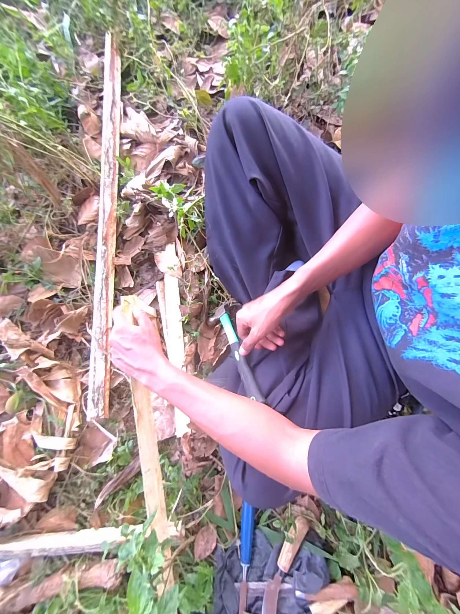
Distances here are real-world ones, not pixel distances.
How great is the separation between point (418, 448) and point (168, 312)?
0.480 meters

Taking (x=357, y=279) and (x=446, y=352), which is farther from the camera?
(x=357, y=279)

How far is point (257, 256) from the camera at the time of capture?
1.541ft

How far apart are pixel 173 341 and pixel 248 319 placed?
0.226 meters

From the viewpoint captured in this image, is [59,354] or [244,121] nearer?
[244,121]

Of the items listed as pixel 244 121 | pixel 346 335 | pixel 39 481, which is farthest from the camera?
pixel 39 481

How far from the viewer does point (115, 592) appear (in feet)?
1.409

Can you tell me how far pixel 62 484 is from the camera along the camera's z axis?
0.500 metres

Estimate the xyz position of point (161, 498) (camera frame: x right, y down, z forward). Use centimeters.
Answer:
(-12.6, 35.2, 42.5)

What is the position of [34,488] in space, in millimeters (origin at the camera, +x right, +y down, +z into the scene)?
(-386, 358, 457)

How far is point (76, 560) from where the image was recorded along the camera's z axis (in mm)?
468

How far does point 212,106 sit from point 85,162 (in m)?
0.370

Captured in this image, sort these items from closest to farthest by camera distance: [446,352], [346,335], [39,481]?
[446,352] → [346,335] → [39,481]

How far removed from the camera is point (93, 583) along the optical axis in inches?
17.36

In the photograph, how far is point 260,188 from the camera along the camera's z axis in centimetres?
39.6

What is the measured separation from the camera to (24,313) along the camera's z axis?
22.14 inches

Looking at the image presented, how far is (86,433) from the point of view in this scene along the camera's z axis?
524mm

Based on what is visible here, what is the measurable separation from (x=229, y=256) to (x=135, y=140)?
1.489 feet

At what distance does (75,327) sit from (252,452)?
1.589ft

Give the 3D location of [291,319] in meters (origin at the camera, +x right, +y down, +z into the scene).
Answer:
(0.123, 0.025, 0.461)

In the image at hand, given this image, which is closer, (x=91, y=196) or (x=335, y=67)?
(x=91, y=196)

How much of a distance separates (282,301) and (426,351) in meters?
0.179

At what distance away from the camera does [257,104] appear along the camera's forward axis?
0.374 metres
